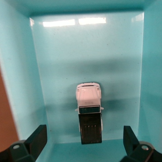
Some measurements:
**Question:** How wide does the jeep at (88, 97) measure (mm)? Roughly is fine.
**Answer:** ~43 millimeters.

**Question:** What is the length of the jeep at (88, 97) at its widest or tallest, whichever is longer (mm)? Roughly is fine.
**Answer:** ~122 millimeters.

